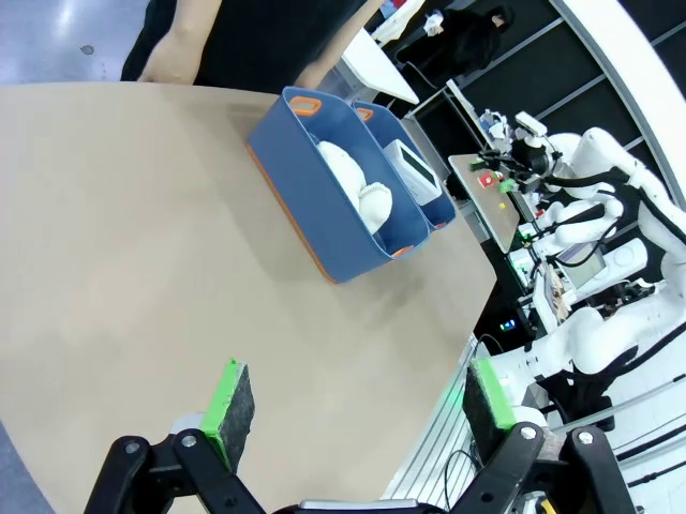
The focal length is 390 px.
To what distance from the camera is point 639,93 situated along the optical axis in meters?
2.97

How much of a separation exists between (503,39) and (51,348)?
4971mm

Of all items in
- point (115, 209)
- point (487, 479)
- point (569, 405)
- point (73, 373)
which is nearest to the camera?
point (487, 479)

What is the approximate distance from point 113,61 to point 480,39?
266.8 centimetres

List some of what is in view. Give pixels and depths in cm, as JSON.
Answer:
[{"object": "clock", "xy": [413, 170], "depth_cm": 68.8}]

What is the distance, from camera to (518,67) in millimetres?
3836

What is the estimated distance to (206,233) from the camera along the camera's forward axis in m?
0.41

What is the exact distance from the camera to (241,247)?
43.4 centimetres

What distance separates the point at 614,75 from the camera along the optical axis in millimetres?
3111

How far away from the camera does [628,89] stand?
10.000 feet

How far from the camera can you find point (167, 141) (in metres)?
0.42

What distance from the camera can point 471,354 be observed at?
1102 mm

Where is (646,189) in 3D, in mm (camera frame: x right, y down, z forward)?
(662, -161, 651)

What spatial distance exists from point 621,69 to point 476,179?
109.03 inches

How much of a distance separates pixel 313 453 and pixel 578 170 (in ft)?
2.60

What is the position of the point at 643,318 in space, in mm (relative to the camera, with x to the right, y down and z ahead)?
(714, 132, 720)

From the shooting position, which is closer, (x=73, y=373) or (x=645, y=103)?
(x=73, y=373)

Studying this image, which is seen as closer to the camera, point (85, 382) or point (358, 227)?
point (85, 382)
